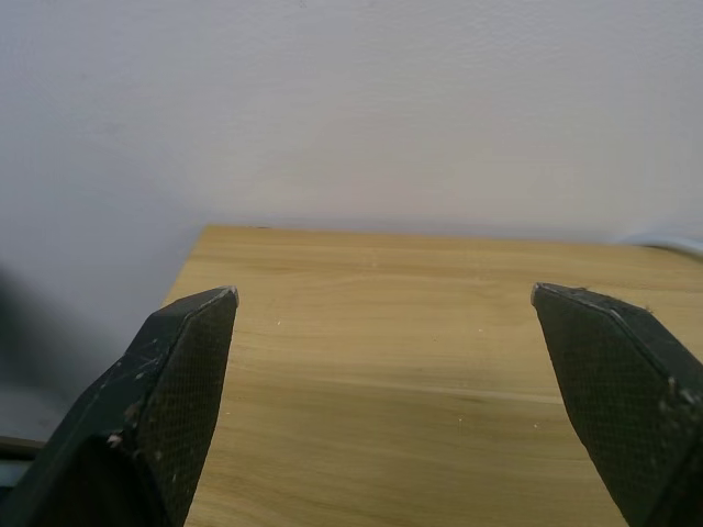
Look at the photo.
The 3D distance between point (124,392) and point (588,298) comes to 8.2 cm.
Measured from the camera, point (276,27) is 27.2 cm away.
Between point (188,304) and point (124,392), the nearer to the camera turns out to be point (124,392).
